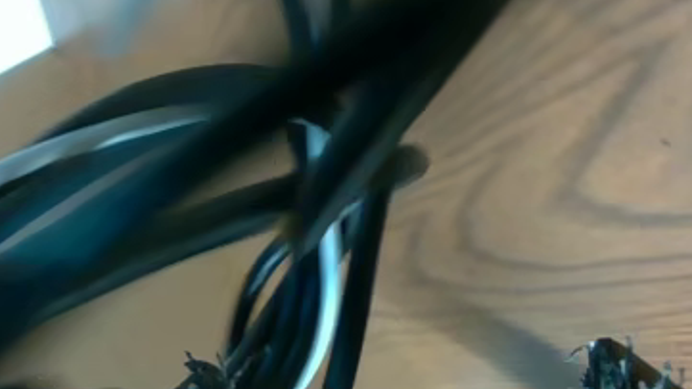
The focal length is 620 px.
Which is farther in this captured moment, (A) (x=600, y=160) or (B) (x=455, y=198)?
(B) (x=455, y=198)

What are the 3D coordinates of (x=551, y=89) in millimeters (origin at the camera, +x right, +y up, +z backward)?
(87, 45, -258)

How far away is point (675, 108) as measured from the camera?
0.22 metres

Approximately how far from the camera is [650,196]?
0.25 m

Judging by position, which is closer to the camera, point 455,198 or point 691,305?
point 691,305

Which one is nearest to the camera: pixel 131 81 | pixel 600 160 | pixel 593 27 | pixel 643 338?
pixel 593 27

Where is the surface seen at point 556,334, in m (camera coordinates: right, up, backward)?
(0.132, -0.087, -0.382)

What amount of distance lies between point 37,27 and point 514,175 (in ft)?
2.75

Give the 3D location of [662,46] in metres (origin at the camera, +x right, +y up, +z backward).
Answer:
(0.110, 0.051, -0.207)

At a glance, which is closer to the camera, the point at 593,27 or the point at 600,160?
the point at 593,27

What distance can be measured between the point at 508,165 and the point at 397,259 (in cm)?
19.6

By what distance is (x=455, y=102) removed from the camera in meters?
0.31

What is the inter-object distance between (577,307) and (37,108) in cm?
84.7

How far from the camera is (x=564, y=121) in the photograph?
264mm

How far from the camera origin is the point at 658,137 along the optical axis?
9.10 inches

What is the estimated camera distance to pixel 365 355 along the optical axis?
2.435 feet

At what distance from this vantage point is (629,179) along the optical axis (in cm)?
25.6

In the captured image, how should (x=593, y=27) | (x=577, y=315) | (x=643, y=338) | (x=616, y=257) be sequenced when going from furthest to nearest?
(x=577, y=315) > (x=643, y=338) > (x=616, y=257) > (x=593, y=27)

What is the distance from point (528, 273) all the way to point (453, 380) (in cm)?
24.7

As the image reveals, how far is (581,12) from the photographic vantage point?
0.730 feet

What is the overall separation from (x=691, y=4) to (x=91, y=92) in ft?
3.02

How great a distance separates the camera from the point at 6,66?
3.080ft

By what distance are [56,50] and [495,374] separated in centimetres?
81.6
